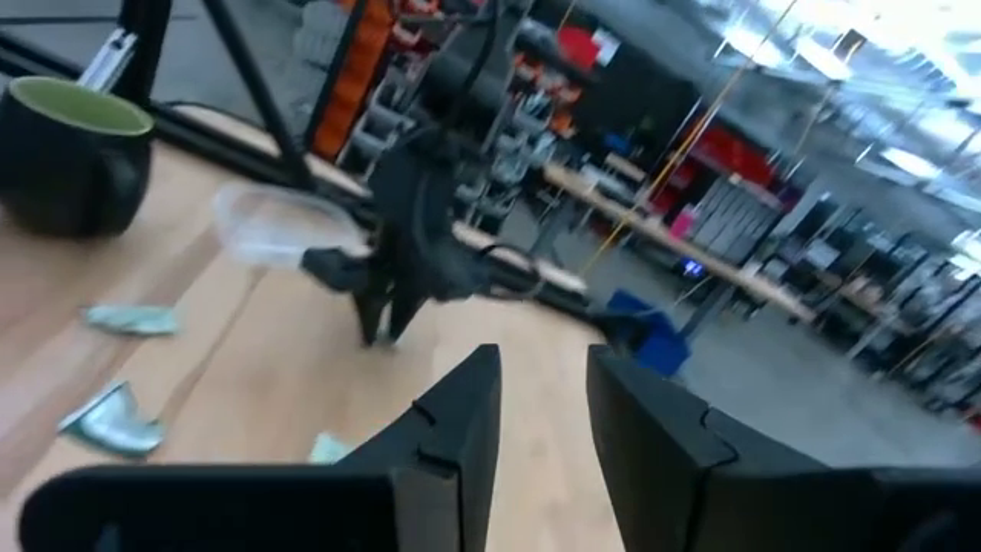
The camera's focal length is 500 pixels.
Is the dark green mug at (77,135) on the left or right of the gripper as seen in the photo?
left
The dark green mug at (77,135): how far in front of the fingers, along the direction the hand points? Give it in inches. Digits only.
11.0
